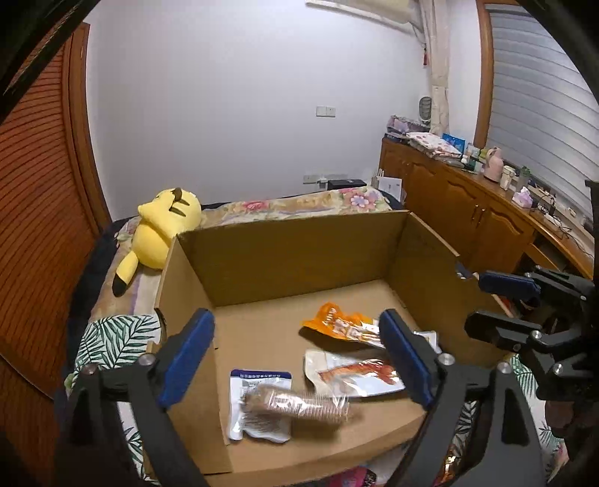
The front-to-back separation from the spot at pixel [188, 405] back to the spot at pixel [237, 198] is 175 centimeters.
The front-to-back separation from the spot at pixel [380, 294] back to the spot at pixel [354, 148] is 155 centimeters.
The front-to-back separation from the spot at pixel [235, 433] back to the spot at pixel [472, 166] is 106 centimeters.
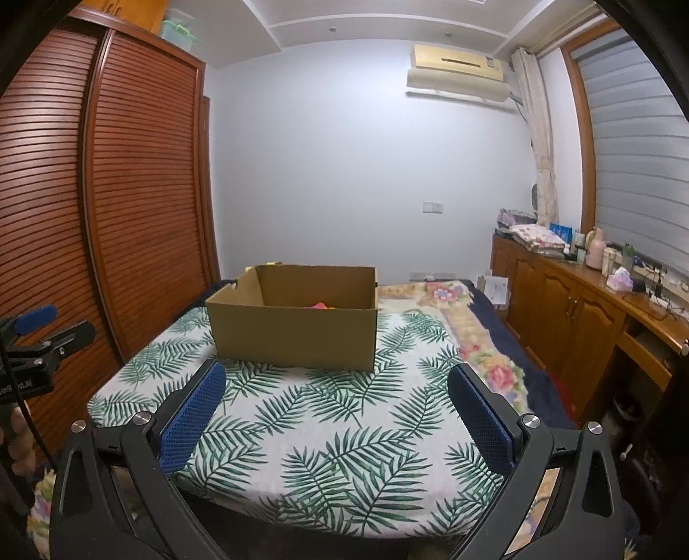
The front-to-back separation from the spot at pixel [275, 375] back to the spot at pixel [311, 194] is 167 centimeters.
